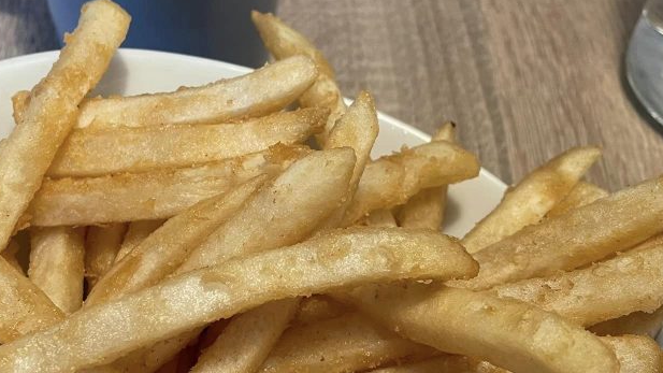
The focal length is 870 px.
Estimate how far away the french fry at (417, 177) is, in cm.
18.8
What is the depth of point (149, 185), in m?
0.18
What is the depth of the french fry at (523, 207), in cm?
19.6
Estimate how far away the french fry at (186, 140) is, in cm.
18.4
